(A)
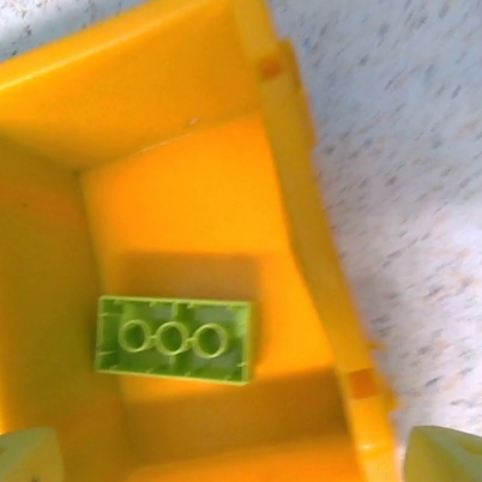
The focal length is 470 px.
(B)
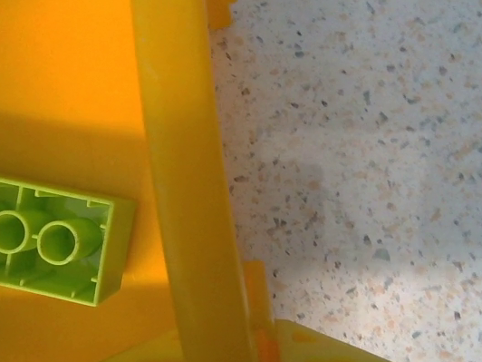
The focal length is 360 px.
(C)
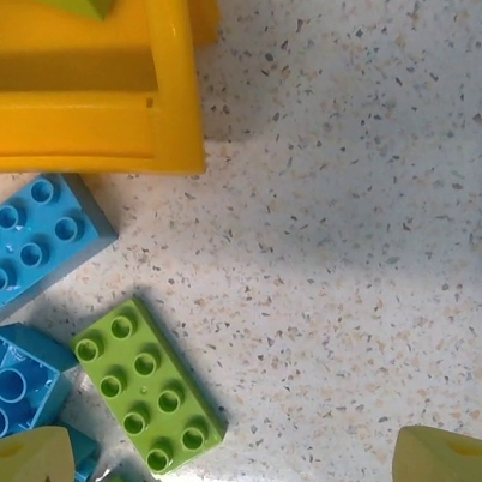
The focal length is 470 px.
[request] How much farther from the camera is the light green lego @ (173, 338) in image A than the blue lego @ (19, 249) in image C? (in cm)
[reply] 2.8 centimetres
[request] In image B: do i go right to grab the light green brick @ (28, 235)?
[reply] no
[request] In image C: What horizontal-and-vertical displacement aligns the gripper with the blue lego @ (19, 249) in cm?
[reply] left by 7.5 centimetres; up by 0.7 centimetres
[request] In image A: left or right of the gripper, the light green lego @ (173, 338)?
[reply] left
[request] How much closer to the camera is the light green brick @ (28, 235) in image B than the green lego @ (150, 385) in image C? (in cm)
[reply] 6.6 centimetres
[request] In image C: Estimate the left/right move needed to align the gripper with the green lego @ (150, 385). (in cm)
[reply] left by 3.0 centimetres
